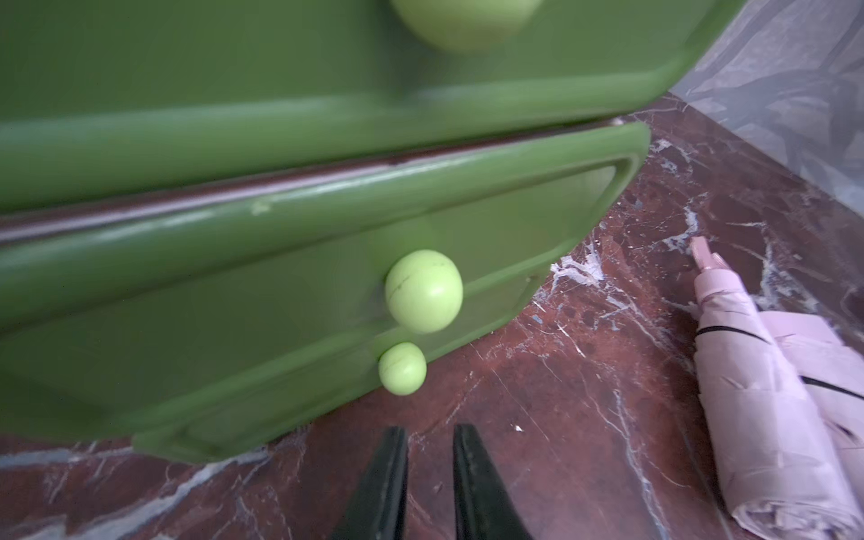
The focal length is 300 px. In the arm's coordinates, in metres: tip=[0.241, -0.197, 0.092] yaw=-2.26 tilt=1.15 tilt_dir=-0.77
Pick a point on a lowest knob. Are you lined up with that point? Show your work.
Lowest knob: at (402, 368)
Going straight down, the gripper lands at: (405, 475)
Gap right in the image ≈ -0.007 m
Gap up in the image ≈ 0.034 m
Image right, in the arm's axes = (cos(yaw), sin(yaw)) = (cos(-2.26), sin(-2.26)) = (-0.636, -0.772)
Image up, in the arm's axes = (-sin(yaw), cos(yaw)) = (0.772, -0.636)
Move = gap right * image right + gap up * image up = -0.007 * (-0.636, -0.772) + 0.034 * (0.772, -0.636) = (0.031, -0.016) m
New position = tip + move = (0.241, -0.197) + (0.031, -0.016) = (0.272, -0.213) m
Distance to move = sqrt(0.031^2 + (-0.016)^2) = 0.035 m
Lined up (within 0.02 m)? 0.035 >= 0.02, so no
